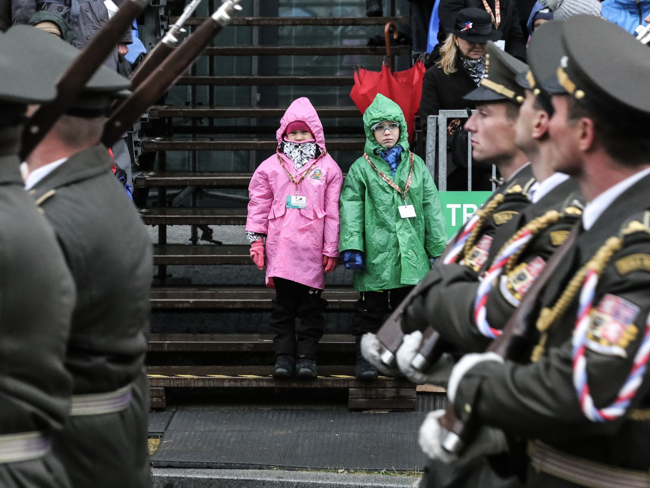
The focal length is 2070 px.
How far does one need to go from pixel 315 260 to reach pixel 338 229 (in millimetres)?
290

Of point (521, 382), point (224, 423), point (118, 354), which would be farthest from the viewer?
point (224, 423)

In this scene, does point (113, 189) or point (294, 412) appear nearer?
point (113, 189)

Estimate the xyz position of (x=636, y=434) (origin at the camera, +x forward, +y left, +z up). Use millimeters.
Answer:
(4908, -740, -450)

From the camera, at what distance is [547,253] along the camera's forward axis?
5825 mm

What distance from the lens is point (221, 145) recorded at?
694 inches

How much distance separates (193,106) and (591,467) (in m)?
15.0

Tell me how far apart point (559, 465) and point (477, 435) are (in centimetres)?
23

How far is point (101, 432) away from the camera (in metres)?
6.37

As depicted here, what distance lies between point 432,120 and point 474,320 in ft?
29.7

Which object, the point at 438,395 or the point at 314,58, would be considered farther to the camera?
the point at 314,58

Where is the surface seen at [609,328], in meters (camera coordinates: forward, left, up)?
(4.63, -0.64, -0.19)

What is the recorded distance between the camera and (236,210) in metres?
17.3

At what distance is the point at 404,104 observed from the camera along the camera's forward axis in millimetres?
16579

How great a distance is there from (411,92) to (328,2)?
7.37 metres

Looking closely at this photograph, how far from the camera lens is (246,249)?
16624 millimetres

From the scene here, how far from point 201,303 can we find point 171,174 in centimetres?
242

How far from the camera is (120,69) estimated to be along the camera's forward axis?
55.3 feet

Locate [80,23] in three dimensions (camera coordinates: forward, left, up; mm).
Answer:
(16965, 2006, 1806)

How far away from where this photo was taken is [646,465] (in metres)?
4.95

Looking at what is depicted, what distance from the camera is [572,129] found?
5095mm

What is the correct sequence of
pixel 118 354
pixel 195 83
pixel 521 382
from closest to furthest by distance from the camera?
pixel 521 382, pixel 118 354, pixel 195 83

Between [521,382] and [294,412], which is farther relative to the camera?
[294,412]
